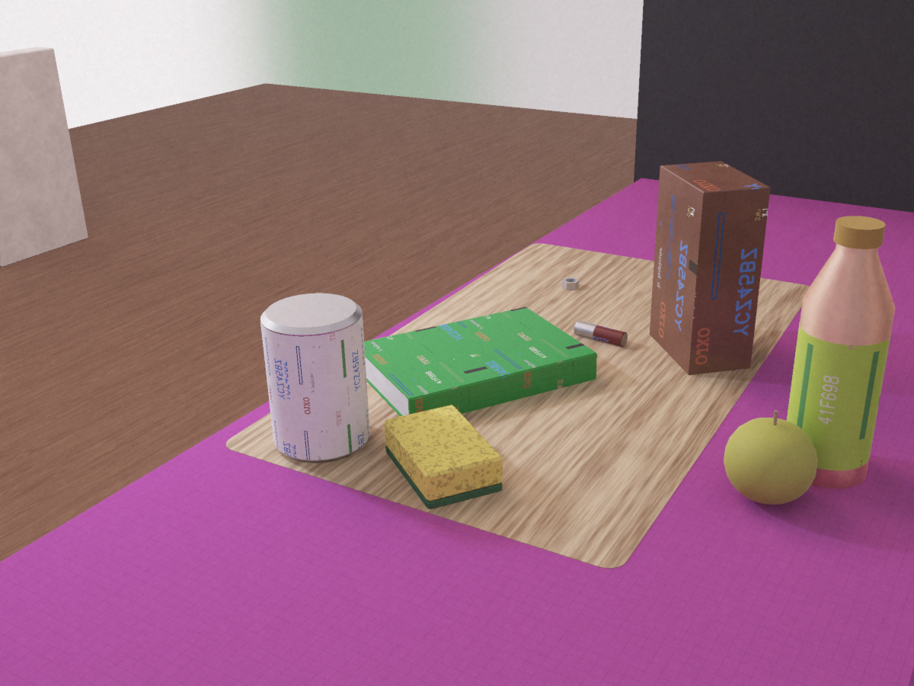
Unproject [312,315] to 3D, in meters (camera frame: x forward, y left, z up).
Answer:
(0.714, 0.104, 0.020)

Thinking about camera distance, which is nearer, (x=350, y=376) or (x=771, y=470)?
(x=771, y=470)

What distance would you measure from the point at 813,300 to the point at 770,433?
0.305 ft

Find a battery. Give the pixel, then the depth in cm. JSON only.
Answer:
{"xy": [600, 333], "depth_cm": 91.9}

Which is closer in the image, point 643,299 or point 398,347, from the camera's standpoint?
point 398,347

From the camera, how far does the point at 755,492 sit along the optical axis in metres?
0.657

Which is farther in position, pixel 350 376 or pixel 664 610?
pixel 350 376

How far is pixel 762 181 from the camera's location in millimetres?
1367

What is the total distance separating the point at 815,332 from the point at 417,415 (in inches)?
11.37

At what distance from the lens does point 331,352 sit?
27.62 inches

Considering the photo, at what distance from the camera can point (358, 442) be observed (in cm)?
74.5

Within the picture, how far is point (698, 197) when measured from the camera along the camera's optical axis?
31.54 inches

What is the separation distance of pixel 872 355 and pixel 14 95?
333.8cm

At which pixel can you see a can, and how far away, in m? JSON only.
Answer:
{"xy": [316, 376], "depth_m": 0.705}

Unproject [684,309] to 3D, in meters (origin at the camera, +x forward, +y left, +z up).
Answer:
(0.853, -0.196, 0.029)

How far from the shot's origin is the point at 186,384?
2.575 metres

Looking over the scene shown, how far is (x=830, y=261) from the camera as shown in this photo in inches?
25.75

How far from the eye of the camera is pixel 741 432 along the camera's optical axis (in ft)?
2.195

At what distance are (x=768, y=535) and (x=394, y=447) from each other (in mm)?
265
